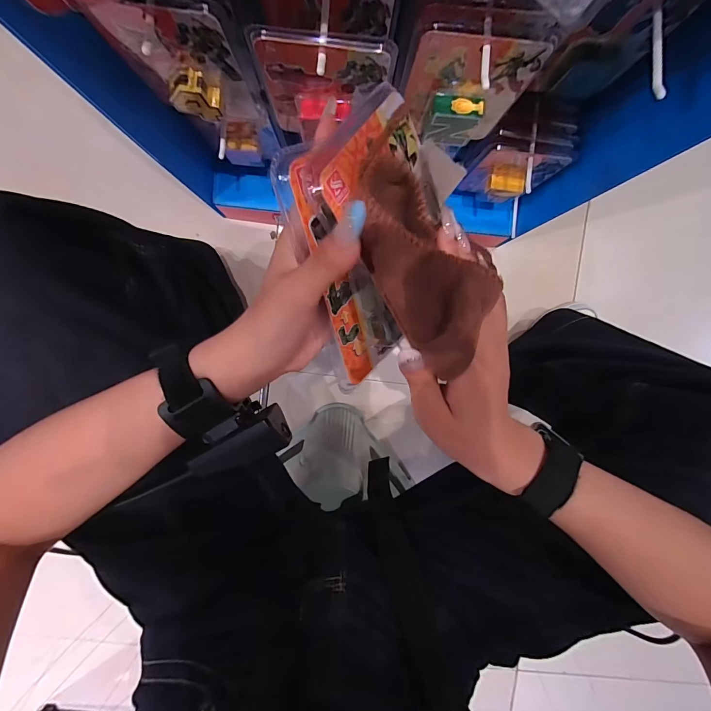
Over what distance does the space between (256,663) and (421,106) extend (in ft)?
1.72

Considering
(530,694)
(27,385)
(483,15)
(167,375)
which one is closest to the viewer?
(167,375)

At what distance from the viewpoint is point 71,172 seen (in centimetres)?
75.8

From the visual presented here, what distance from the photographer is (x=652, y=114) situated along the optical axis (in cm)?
36.9

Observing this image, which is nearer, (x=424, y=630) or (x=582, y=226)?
(x=424, y=630)

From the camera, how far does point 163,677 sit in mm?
301

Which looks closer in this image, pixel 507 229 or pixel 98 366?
pixel 98 366

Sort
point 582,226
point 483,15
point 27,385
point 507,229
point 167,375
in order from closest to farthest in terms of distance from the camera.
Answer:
point 167,375
point 27,385
point 483,15
point 507,229
point 582,226

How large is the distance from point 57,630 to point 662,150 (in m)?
1.32

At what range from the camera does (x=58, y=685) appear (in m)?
0.76

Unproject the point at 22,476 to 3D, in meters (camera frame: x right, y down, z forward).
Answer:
(-0.195, 0.071, 0.210)

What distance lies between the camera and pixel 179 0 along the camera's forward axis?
291 mm

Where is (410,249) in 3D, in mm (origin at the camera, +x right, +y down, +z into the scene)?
(30, -57, 195)

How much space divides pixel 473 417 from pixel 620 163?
0.40 metres

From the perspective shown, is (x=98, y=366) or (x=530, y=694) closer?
(x=98, y=366)

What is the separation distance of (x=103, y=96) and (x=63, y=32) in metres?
0.06

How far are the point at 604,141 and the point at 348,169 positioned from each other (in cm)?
42.3

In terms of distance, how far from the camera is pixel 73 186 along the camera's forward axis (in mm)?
766

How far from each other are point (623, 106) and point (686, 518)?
0.43 meters

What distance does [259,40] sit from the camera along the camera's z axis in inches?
11.01

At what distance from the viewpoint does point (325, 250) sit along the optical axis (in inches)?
6.55

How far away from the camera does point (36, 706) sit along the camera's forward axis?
72.6 cm

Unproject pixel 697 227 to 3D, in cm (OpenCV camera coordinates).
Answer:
(71.9, -26.9, 75.6)
